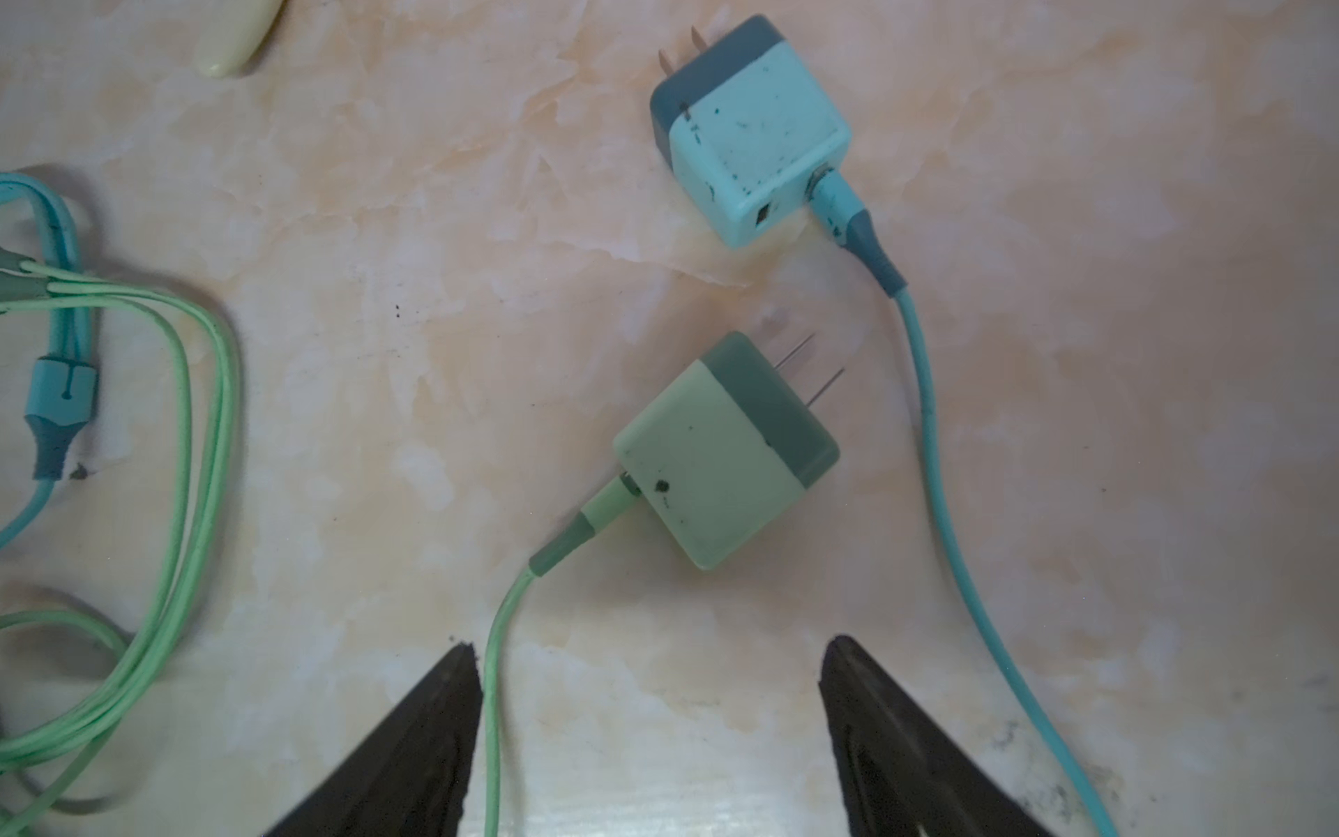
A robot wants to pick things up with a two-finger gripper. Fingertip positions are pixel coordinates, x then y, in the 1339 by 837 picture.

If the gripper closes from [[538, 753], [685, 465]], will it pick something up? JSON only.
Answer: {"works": false, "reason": "finger_hits_object"}

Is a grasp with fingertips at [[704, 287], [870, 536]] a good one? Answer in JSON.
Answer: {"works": true}

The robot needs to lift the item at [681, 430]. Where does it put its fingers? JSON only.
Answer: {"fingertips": [[631, 530], [812, 372]]}

